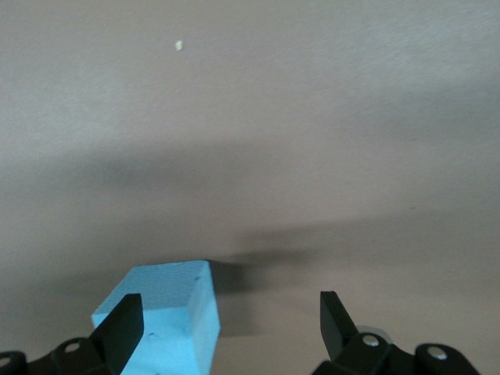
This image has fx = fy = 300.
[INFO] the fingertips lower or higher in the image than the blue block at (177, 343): higher
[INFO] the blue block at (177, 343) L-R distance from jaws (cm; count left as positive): 3
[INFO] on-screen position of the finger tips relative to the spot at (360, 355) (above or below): above
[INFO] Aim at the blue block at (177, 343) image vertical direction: down
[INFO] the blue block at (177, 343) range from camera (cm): 17
